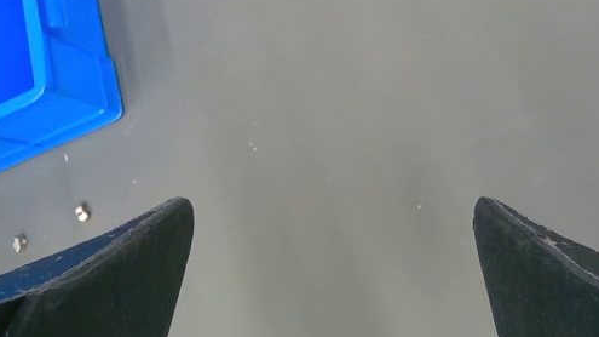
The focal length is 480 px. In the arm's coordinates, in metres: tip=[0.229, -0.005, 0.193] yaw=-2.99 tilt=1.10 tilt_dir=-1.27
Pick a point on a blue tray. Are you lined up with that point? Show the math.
Blue tray: at (35, 68)
Where the gripper would land, going straight down: (414, 225)
Error right in the image ≈ -0.245 m
Error up in the image ≈ 0.106 m
Image right, in the arm's axes = (cos(yaw), sin(yaw)) = (cos(-2.99), sin(-2.99)) = (-0.989, -0.151)
Image up, in the arm's axes = (-sin(yaw), cos(yaw)) = (0.151, -0.989)
Move = error right × image right + error up × image up = -0.245 × (-0.989, -0.151) + 0.106 × (0.151, -0.989) = (0.258, -0.068) m
Target = tip + move = (0.229, -0.005) + (0.258, -0.068) = (0.487, -0.073) m
Distance to move = √(0.258² + (-0.068)²) = 0.267 m
Lined up (within 0.02 m)? 0.267 ≥ 0.02, so no
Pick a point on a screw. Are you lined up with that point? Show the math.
Screw: at (19, 241)
Where the gripper would land, going straight down: (414, 225)
Error right in the image ≈ -0.345 m
Error up in the image ≈ -0.012 m
Image right, in the arm's axes = (cos(yaw), sin(yaw)) = (cos(-2.99), sin(-2.99)) = (-0.989, -0.151)
Image up, in the arm's axes = (-sin(yaw), cos(yaw)) = (0.151, -0.989)
Move = error right × image right + error up × image up = -0.345 × (-0.989, -0.151) + (-0.012) × (0.151, -0.989) = (0.339, 0.064) m
Target = tip + move = (0.229, -0.005) + (0.339, 0.064) = (0.568, 0.059) m
Distance to move = √(0.339² + 0.064²) = 0.345 m
Lined up (within 0.02 m)? 0.345 ≥ 0.02, so no
